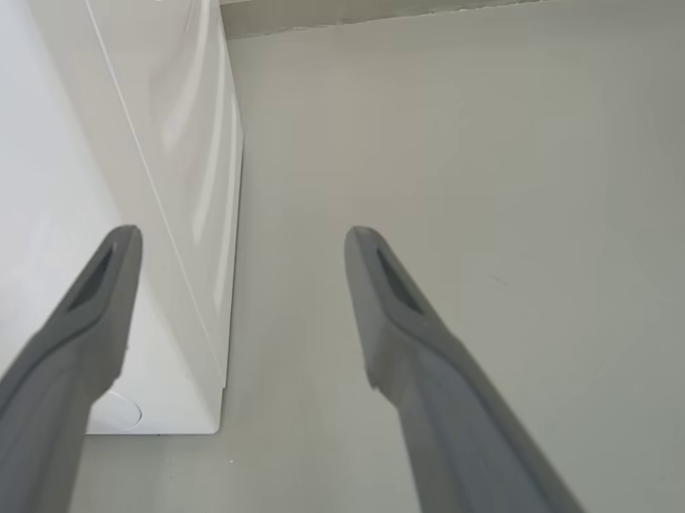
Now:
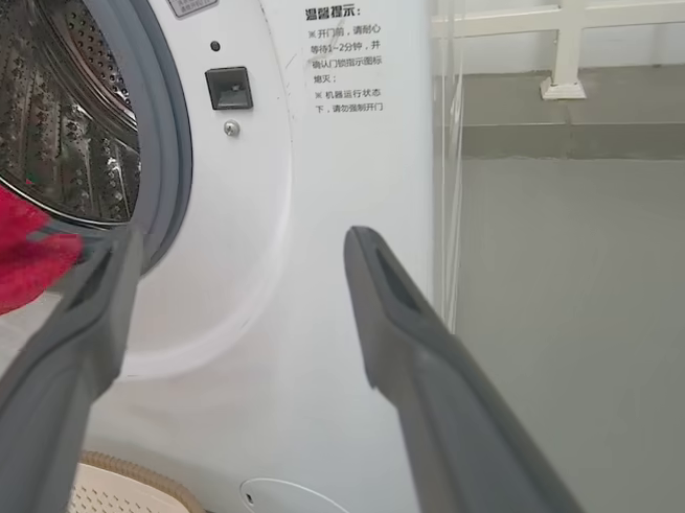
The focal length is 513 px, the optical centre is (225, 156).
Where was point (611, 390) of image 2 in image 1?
[375, 222]
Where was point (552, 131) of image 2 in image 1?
out of view
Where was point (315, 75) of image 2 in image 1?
out of view
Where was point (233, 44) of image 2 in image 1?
out of view
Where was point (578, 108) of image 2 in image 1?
out of view
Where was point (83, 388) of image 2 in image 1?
on the gripper
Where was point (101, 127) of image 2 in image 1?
out of view
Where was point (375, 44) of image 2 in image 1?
out of view
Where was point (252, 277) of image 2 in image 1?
out of view
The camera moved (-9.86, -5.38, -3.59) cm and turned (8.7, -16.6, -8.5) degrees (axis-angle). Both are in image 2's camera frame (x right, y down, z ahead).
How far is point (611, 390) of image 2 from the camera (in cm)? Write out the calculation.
Match in image 1: (375, 222)
Lens distortion: too large to triangulate
Estimated depth: about 51.2 cm
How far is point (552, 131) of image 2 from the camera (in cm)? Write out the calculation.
Match in image 1: out of view, so can't triangulate
Estimated depth: about 83.9 cm
